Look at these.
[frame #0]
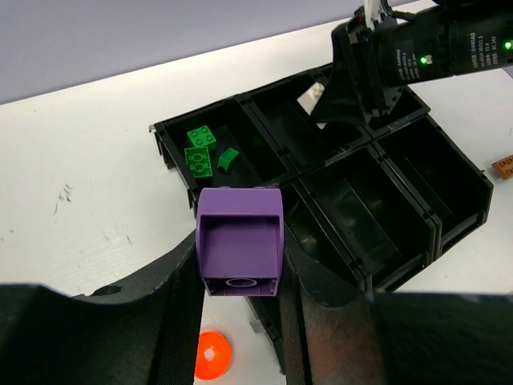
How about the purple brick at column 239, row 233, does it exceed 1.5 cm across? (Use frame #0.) Yes
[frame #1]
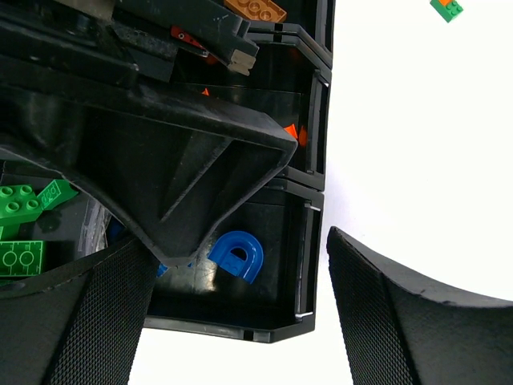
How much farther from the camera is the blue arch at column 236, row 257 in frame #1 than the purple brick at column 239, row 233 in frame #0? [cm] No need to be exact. 17 cm
